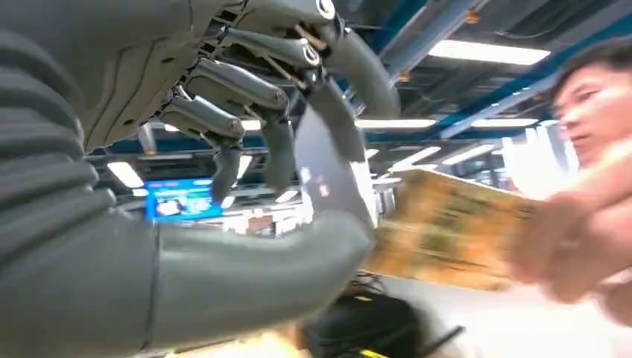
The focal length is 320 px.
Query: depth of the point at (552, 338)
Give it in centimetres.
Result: In camera coordinates, the point at (552, 338) has a depth of 40.4 cm.
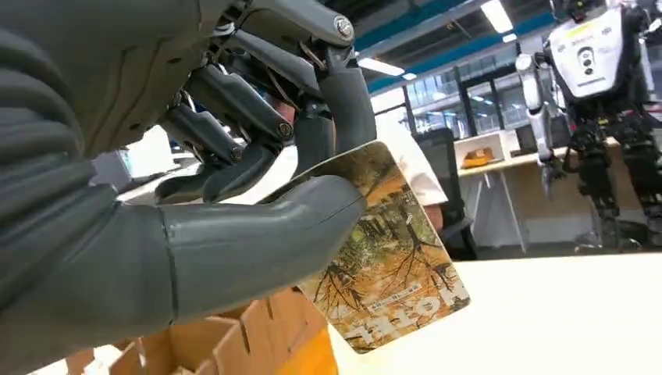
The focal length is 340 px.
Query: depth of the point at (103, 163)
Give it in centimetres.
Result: In camera coordinates, the point at (103, 163) has a depth of 64.4 cm.
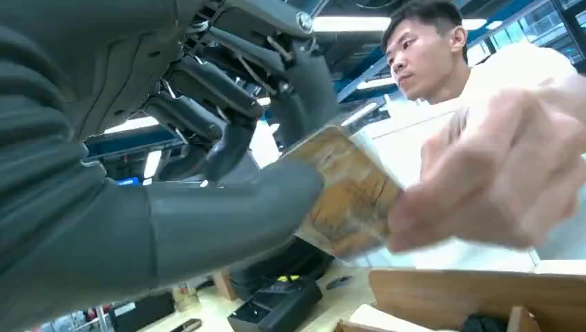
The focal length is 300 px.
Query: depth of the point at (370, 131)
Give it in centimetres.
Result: In camera coordinates, the point at (370, 131) has a depth of 31.2 cm.
